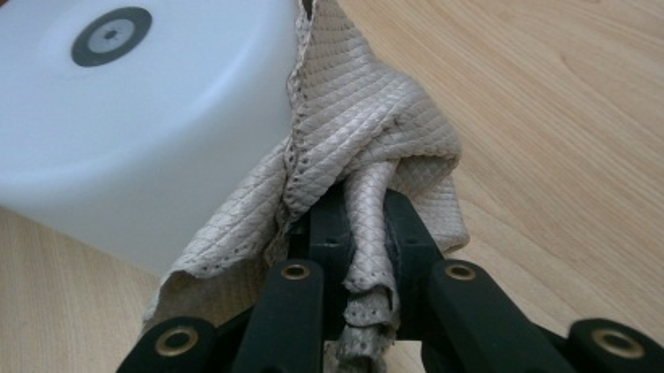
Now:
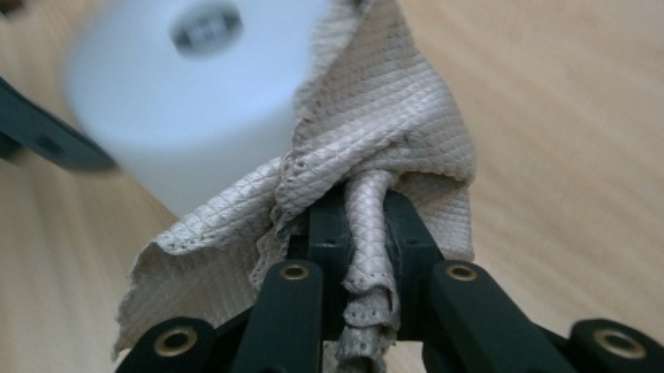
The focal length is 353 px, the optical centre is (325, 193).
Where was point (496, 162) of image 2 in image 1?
[475, 153]
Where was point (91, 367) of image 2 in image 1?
[45, 357]
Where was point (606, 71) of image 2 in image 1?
[607, 53]
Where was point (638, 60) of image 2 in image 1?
[645, 40]
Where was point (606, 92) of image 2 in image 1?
[605, 76]
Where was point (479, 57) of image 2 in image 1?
[466, 39]
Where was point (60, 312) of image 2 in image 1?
[22, 301]
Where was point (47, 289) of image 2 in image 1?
[12, 278]
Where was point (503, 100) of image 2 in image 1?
[488, 86]
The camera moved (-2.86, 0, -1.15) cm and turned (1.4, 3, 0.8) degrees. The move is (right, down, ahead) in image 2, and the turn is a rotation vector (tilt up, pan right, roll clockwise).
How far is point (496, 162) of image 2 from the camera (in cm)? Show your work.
Match in image 1: (475, 153)
Lens distortion: small
With the camera's turn undone = (475, 153) rotated by (-1.4, -3, -0.8) degrees = (453, 161)
Shift in x = 453 − 496 = -43 px
Pixels from centre = 453 − 325 = 128 px
Depth = (focal length × move right − pixels from centre × move ahead) ÷ shift = (353 × (-2.86) − 128 × (-1.15)) ÷ (-43) = (-1009.58 − (-147.2)) ÷ (-43) = -862.38 ÷ (-43) = 20.1 cm
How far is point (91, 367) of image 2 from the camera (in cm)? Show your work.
Match in image 1: (45, 357)
Lens distortion: small
With the camera's turn undone = (45, 357) rotated by (-1.4, -3, -0.8) degrees = (12, 380)
Shift in x = 12 − 91 = -79 px
Pixels from centre = 12 − 325 = -313 px
Depth = (focal length × move right − pixels from centre × move ahead) ÷ shift = (353 × (-2.86) − (-313) × (-1.15)) ÷ (-79) = (-1009.58 − 359.95) ÷ (-79) = -1369.53 ÷ (-79) = 17.3 cm
